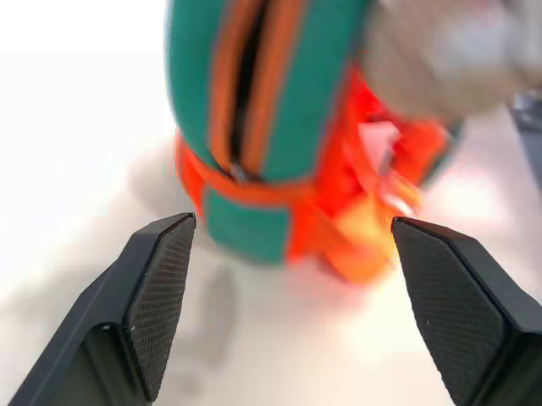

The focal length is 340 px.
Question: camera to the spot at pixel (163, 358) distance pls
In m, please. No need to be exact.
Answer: 0.08 m

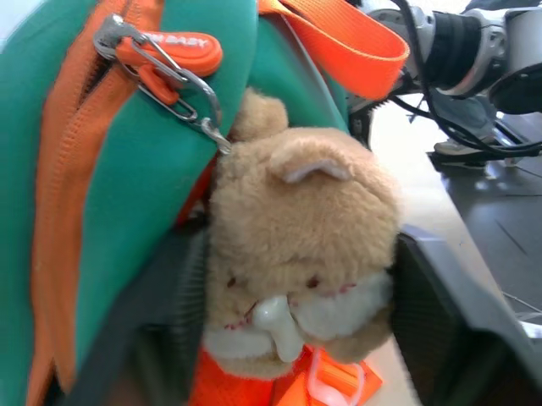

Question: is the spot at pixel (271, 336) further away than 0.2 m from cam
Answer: no

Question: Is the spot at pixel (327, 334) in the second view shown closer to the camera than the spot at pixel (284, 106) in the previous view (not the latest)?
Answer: yes

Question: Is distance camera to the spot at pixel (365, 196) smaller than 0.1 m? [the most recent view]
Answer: yes

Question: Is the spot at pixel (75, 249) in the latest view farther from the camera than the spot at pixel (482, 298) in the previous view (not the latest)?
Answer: yes

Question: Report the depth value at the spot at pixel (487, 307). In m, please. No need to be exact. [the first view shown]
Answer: 0.06 m

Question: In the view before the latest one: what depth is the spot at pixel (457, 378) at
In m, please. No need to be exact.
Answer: 0.07 m

